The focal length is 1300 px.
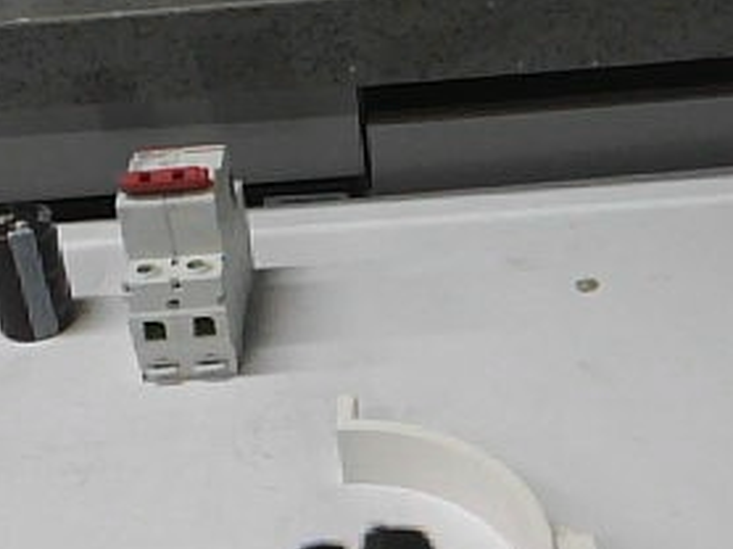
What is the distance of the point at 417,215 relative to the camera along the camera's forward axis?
1.820 feet

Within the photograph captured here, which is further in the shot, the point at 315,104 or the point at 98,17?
the point at 315,104

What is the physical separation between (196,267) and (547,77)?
204 millimetres

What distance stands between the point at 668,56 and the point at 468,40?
8.1 cm

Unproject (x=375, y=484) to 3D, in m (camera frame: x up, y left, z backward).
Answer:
(-0.065, -0.003, -0.399)

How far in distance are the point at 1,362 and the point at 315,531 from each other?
0.532 feet

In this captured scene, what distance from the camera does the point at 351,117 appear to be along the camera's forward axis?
0.567 metres

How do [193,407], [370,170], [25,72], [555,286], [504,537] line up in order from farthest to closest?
1. [370,170]
2. [25,72]
3. [555,286]
4. [193,407]
5. [504,537]

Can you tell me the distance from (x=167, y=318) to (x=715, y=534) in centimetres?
19.4

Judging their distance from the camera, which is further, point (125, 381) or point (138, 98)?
point (138, 98)

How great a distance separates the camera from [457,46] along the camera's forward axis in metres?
0.526

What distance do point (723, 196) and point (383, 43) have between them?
155 millimetres

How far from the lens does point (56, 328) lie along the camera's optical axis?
497 mm

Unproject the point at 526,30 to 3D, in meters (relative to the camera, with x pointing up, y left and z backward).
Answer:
(0.098, -0.064, -0.522)

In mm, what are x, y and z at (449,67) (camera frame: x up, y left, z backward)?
(84, -34, -531)

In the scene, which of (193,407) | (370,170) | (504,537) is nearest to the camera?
(504,537)

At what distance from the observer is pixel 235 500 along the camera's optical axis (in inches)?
15.78

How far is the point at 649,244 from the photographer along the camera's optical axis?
1.691 feet

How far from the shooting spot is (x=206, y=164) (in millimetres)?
456

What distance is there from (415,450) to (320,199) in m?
0.219

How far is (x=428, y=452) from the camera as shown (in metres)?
0.386

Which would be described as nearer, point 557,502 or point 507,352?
point 557,502

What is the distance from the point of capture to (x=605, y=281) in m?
0.493
